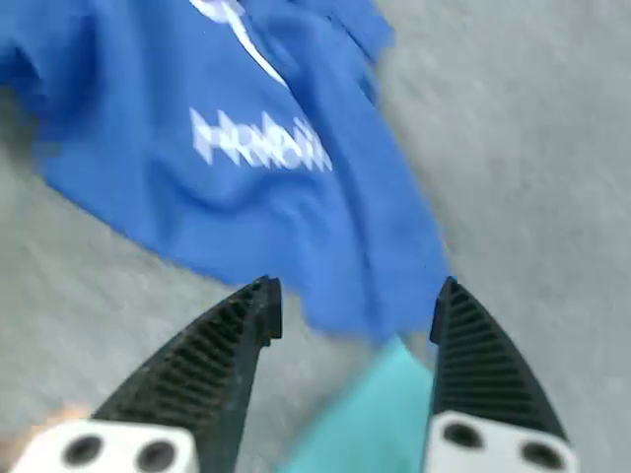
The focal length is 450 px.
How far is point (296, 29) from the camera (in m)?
0.24
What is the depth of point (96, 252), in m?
0.25
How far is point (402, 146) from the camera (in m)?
0.26
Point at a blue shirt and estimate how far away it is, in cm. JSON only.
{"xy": [245, 168], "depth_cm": 25.4}
